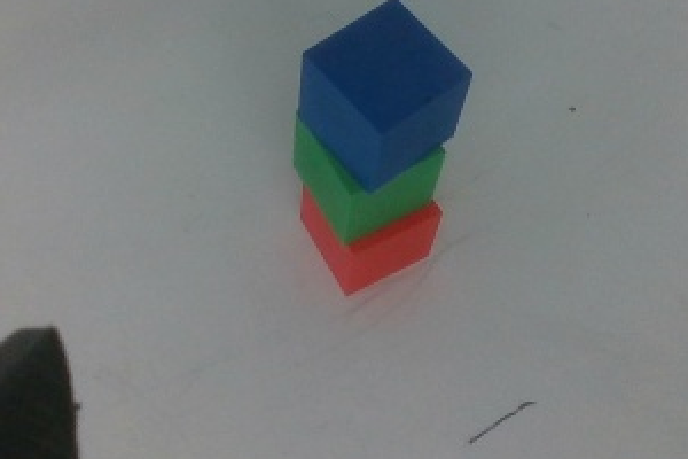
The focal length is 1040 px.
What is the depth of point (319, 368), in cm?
50.6
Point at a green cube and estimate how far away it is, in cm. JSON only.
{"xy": [356, 209], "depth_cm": 44.8}
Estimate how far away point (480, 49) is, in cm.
61.8
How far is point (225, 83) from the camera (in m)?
0.595
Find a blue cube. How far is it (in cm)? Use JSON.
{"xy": [381, 92], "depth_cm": 40.3}
